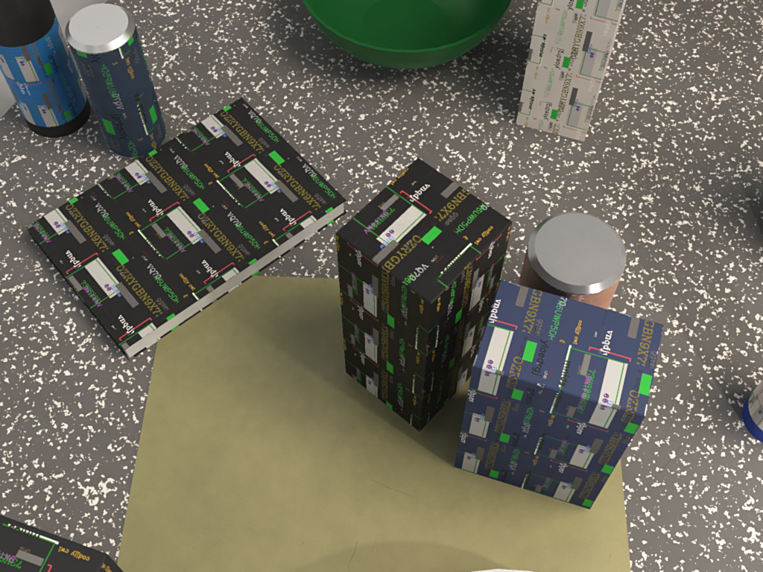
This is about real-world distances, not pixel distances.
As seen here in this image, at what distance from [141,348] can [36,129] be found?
245 millimetres

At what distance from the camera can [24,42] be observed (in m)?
0.749

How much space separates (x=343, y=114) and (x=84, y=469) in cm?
38.0

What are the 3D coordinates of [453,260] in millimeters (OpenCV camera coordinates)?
(42, -15, 554)

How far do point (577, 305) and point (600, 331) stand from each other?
0.021 metres

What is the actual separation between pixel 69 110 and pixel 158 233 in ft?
0.501

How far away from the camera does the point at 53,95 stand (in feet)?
2.639

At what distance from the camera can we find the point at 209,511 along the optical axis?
2.202ft

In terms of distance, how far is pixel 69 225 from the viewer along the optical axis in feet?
2.543

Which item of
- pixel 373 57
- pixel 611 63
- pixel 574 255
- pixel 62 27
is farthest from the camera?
pixel 62 27

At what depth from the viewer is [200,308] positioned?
754 mm

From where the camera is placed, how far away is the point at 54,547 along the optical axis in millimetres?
467

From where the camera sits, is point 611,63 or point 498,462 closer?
point 498,462

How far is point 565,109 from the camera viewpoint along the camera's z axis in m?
0.817

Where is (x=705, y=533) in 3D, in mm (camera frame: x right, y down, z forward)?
(226, 172, 664)

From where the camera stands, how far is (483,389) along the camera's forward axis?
566mm

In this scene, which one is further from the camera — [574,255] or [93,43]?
[93,43]
